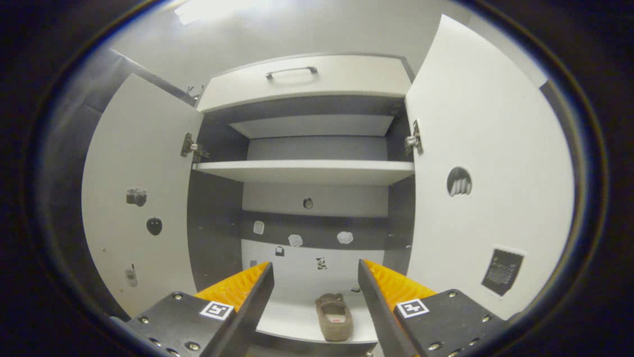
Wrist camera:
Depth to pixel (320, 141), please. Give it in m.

about 0.589 metres

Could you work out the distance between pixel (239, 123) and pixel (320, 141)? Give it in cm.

about 26.8 centimetres

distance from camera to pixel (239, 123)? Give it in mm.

about 488 millimetres

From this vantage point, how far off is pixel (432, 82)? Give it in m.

about 0.184 metres

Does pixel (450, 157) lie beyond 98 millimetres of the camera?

yep

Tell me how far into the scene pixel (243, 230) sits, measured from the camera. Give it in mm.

about 573 millimetres

